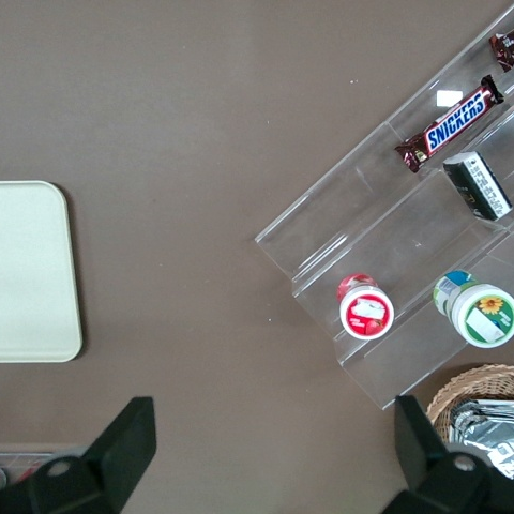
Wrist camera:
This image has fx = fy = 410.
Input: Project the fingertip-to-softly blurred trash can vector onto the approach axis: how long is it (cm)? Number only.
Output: no softly blurred trash can in this image
